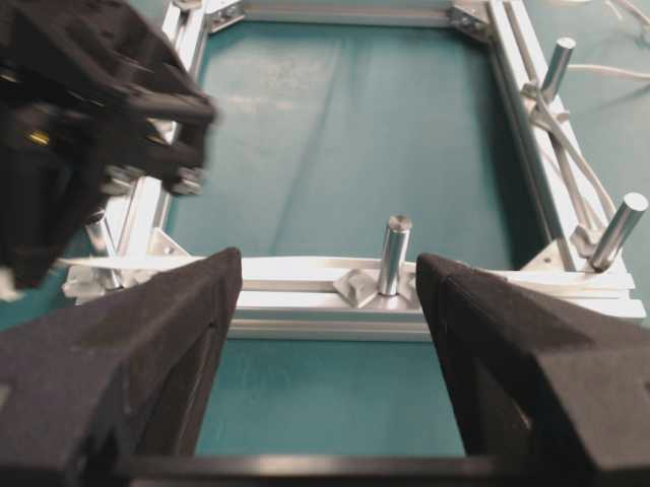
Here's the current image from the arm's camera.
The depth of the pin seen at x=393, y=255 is 32.6 centimetres.
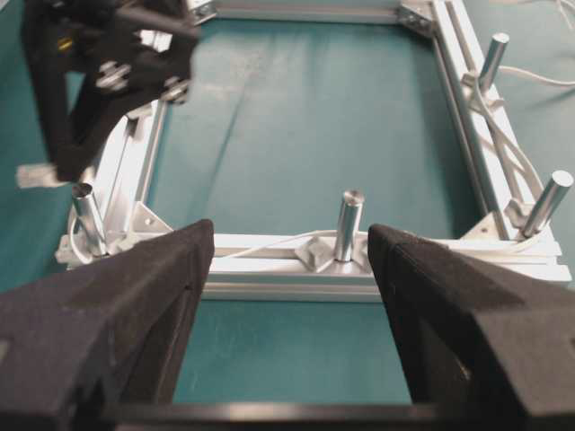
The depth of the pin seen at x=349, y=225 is 32.6 centimetres.
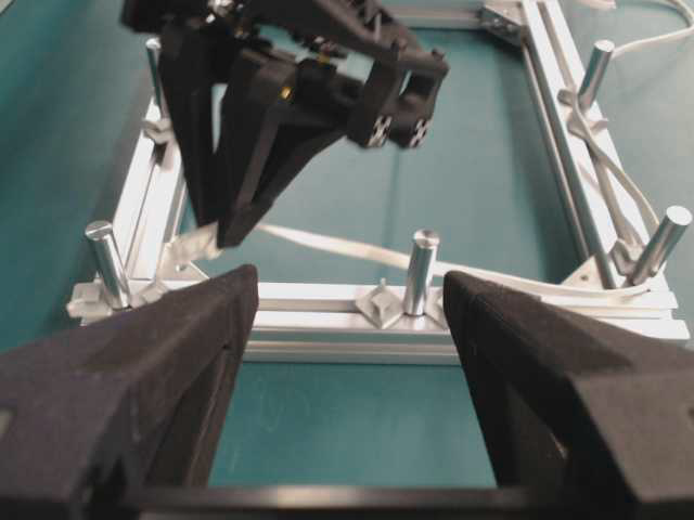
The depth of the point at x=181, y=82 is 27.1 centimetres.
